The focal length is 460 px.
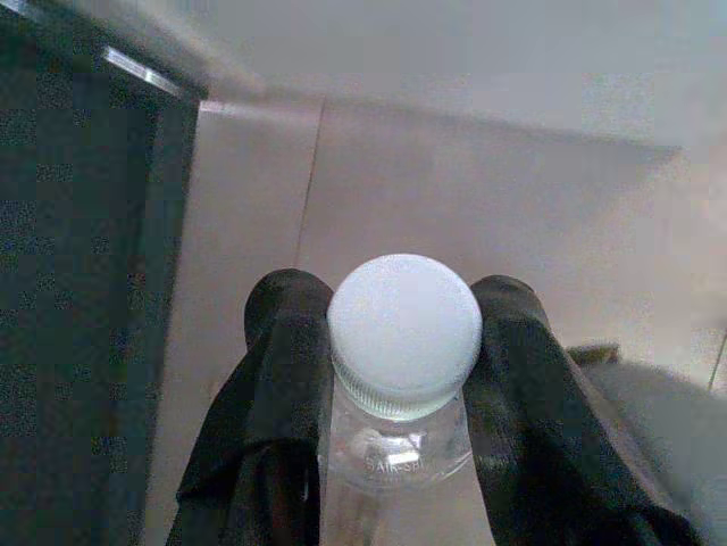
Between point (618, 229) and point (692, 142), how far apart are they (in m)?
0.123

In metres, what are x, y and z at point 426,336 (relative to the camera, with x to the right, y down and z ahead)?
(0.010, 0.011, 0.080)

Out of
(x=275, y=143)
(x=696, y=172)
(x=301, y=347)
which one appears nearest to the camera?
(x=301, y=347)

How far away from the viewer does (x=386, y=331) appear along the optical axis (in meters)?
0.081

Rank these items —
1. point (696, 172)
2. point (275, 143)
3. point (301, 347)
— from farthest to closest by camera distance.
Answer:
point (275, 143)
point (696, 172)
point (301, 347)

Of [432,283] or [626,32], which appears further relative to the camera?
[626,32]

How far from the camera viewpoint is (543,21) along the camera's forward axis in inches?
12.20

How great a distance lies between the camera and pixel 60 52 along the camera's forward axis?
0.489 m

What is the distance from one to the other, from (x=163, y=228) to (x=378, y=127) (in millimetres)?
367

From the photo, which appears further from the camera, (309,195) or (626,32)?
(309,195)

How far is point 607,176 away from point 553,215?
79 millimetres

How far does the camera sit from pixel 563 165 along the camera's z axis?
595 millimetres

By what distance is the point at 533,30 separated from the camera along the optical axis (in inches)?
12.87

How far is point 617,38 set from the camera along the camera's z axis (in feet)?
1.034

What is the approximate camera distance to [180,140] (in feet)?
2.274

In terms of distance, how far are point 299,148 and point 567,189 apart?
1.223 feet

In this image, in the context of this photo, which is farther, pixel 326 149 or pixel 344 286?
pixel 326 149

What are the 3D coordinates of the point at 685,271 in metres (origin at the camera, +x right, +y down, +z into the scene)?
(0.399, -0.001, 0.576)

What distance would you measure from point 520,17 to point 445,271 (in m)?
0.295

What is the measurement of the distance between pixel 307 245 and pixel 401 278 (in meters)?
0.609

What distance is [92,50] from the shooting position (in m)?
0.514

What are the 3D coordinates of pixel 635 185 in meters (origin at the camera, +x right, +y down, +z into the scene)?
(0.337, -0.108, 0.579)

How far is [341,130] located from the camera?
25.87 inches
